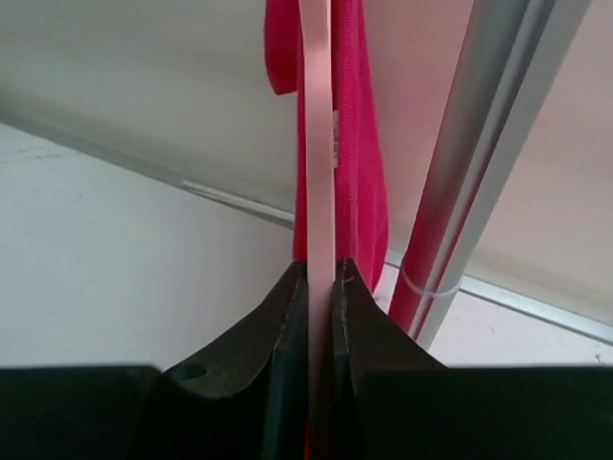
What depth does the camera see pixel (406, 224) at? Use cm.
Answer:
64.1cm
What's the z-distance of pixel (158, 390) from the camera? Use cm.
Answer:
3.9cm
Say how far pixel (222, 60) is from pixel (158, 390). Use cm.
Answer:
53.5cm
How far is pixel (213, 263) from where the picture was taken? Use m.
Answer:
0.672m
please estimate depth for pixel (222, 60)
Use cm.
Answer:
53.5cm
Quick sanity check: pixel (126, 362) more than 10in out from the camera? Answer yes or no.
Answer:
Yes
